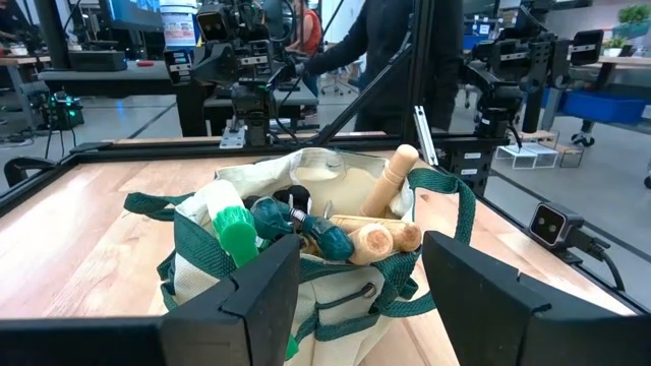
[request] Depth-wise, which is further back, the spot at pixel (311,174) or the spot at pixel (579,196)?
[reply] Farther: the spot at pixel (579,196)
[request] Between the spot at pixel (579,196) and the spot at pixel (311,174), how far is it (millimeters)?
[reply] It comes to 3067 millimetres.
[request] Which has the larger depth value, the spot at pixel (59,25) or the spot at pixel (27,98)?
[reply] Looks like the spot at pixel (27,98).
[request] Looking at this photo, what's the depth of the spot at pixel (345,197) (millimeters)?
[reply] About 290 millimetres.
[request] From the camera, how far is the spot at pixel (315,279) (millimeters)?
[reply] Around 158 millimetres.
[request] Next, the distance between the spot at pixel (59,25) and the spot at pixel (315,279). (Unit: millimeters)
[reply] 1198 millimetres or so.
